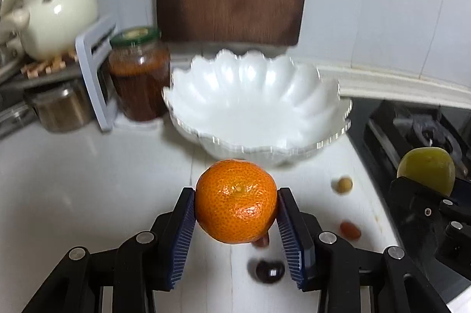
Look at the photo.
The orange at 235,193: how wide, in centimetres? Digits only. 3.8
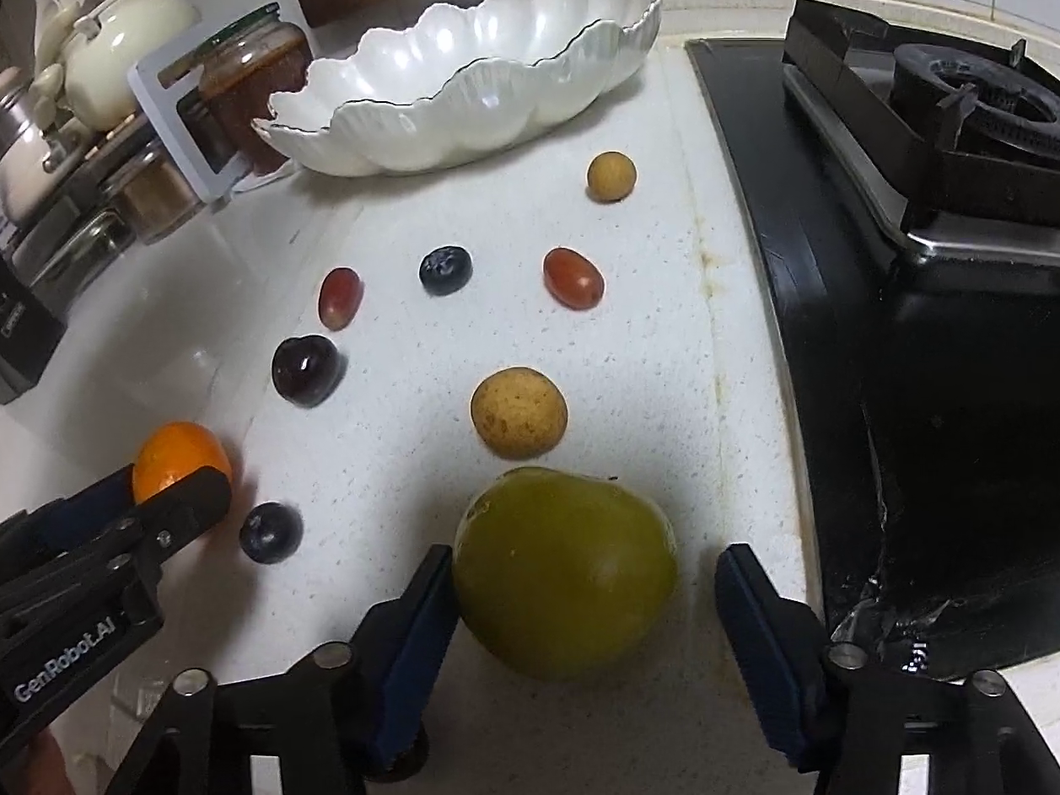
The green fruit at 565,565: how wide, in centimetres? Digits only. 4.3
